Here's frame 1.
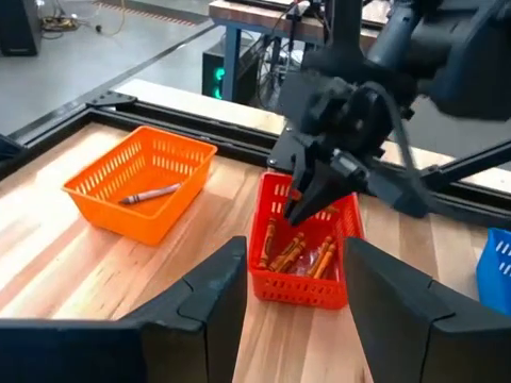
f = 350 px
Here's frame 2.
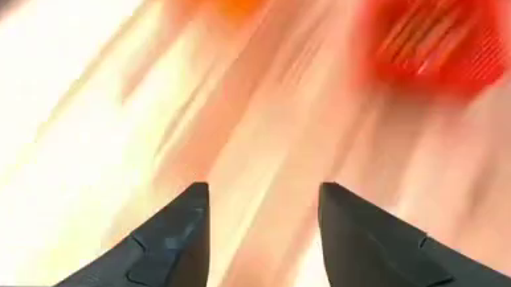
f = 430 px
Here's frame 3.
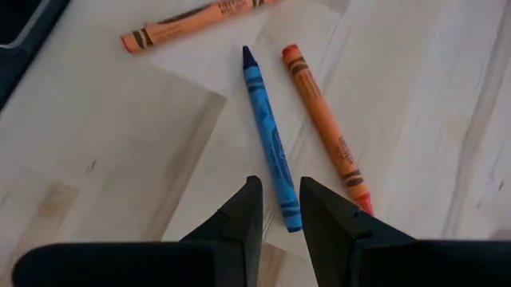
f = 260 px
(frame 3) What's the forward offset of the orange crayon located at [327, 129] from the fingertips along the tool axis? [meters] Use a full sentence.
The orange crayon located at [327, 129] lies ahead of the gripper tips, along the gripper axis, by 0.023 m.
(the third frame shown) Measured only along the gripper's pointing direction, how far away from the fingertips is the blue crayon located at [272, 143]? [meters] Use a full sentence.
The forward offset of the blue crayon located at [272, 143] from the gripper's fingertips along the gripper's axis is 0.017 m.
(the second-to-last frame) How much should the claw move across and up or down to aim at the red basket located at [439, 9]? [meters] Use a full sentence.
Pointing the fingers straight at the red basket located at [439, 9] calls for a shift of 0.188 m right and 0.025 m up.
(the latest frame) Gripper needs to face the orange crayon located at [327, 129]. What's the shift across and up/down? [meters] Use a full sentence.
The lateral and vertical move bringing the gripper in line with the orange crayon located at [327, 129] is 0.022 m right and 0.019 m up.
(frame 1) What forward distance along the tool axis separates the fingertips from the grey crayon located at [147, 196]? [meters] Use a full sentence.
Along the gripper's pointing direction, the grey crayon located at [147, 196] lies ahead of the fingertips by 0.304 m.
